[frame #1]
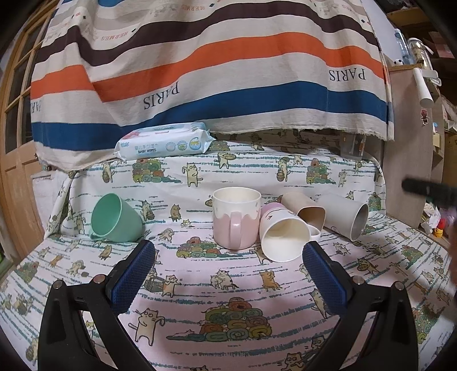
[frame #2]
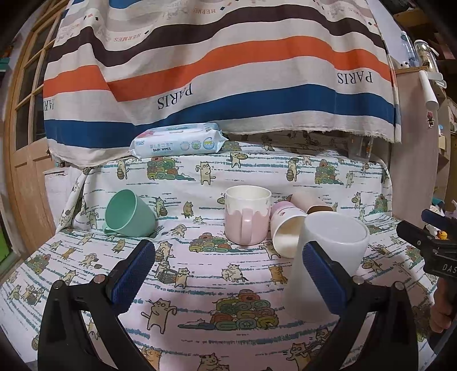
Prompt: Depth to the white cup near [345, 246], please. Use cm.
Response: approximately 11.7cm

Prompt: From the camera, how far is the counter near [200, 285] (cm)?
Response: approximately 21.0cm

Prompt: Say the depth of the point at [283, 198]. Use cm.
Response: approximately 40.6cm

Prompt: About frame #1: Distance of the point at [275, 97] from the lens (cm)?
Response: approximately 35.6cm

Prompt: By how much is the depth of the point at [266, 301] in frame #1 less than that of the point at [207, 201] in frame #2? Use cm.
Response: 20.6cm

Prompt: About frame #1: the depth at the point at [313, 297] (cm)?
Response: approximately 17.8cm

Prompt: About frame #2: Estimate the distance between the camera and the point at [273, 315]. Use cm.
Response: approximately 16.0cm

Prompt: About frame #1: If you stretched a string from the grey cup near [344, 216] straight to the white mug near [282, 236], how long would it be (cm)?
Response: approximately 12.9cm

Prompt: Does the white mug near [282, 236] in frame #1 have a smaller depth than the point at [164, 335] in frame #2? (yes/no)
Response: no

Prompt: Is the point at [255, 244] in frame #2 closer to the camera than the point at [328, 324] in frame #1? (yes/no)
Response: no

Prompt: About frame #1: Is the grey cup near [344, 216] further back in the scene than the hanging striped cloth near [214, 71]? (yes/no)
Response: no

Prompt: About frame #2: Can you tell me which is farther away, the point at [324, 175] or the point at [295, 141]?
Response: the point at [295, 141]

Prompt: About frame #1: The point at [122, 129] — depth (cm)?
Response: approximately 37.8cm

